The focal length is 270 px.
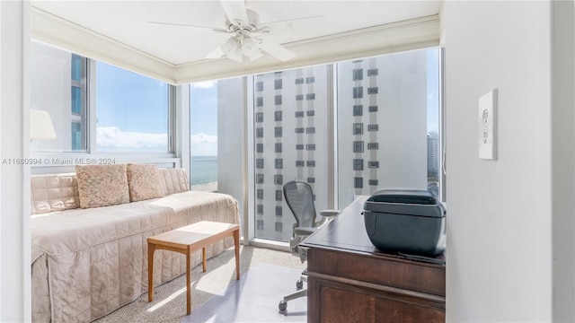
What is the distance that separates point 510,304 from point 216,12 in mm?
2892

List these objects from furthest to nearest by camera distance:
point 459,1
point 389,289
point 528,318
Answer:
point 389,289, point 459,1, point 528,318

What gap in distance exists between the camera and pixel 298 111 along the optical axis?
3561mm

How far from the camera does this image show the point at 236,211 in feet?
12.2

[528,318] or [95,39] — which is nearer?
[528,318]

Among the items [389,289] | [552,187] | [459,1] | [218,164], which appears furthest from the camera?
[218,164]

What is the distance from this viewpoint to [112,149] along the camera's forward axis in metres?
3.58

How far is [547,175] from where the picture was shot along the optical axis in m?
0.30

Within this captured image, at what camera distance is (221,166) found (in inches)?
162

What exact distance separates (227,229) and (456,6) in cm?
239

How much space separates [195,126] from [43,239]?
2910 millimetres

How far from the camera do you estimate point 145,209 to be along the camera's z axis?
2.74 metres

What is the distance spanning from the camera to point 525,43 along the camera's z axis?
355 mm

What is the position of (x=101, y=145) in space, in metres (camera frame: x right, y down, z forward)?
(-2.34, -0.20, 3.45)

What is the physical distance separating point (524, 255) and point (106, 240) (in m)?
2.55

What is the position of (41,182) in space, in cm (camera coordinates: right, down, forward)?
(-236, 20, 262)

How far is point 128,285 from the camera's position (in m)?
2.29

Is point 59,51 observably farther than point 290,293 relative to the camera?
Yes

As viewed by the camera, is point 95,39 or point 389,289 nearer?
point 389,289

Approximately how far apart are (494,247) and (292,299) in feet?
6.51

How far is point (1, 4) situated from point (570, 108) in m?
1.05

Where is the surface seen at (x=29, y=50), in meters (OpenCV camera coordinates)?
(-0.65, -0.28, 0.68)

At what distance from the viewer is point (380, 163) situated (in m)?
3.13
